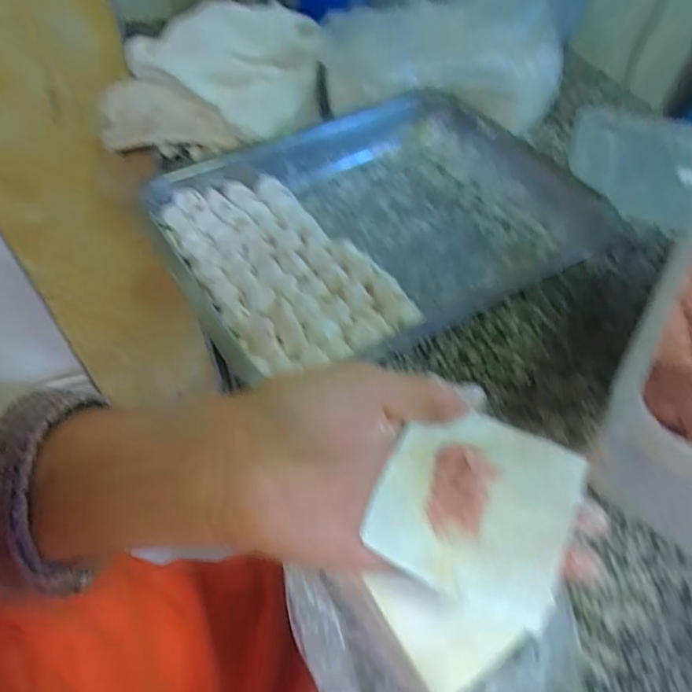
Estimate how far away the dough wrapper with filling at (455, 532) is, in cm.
21.9
